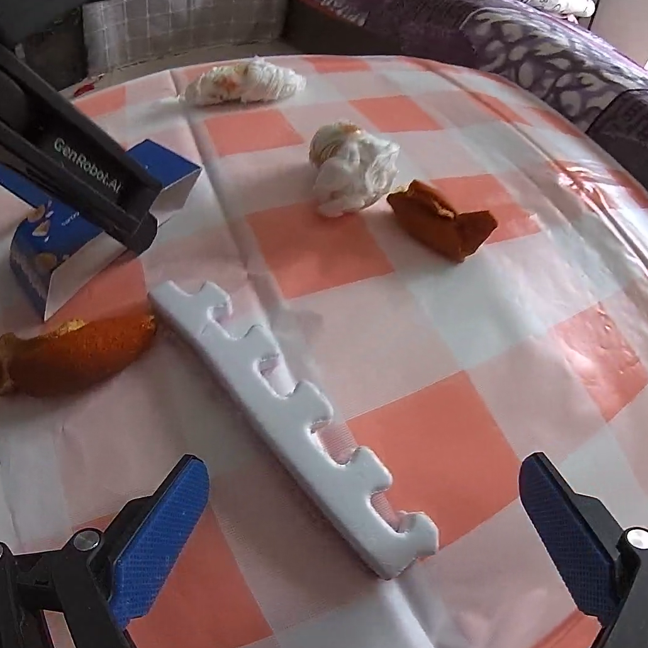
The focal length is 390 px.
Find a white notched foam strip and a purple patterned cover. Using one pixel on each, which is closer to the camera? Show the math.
White notched foam strip: at (287, 423), depth ≈ 12.0 cm
Purple patterned cover: at (636, 116), depth ≈ 31.2 cm
Depths: 12.0 < 31.2
Answer: white notched foam strip
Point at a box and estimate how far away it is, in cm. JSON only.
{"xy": [56, 249], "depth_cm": 12.5}
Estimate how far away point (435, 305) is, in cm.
17.1
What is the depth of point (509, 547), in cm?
12.3
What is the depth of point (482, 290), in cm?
18.2
